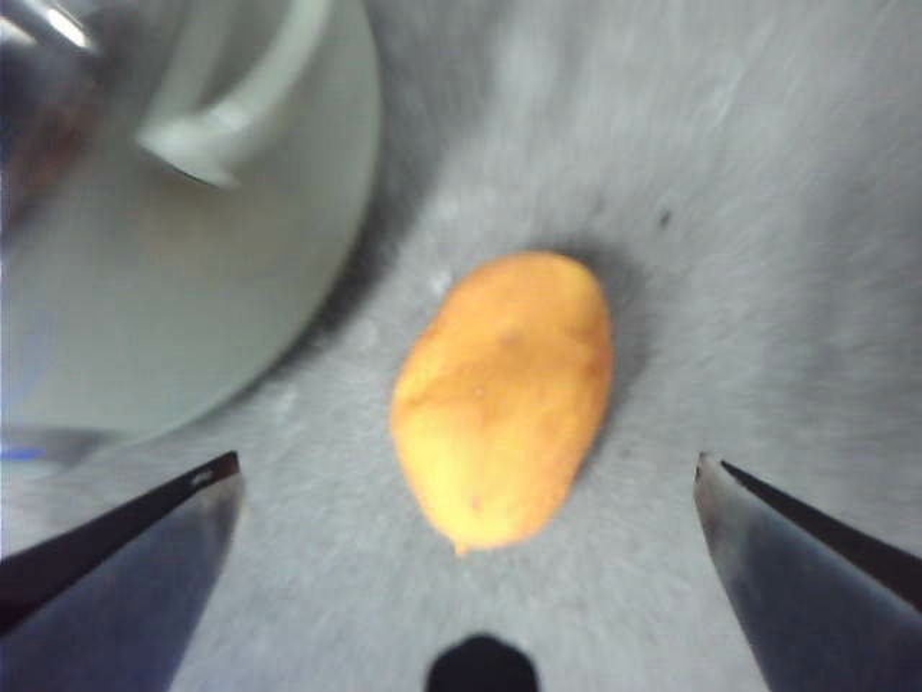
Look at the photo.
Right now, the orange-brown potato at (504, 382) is 0.05m from the gripper tips.
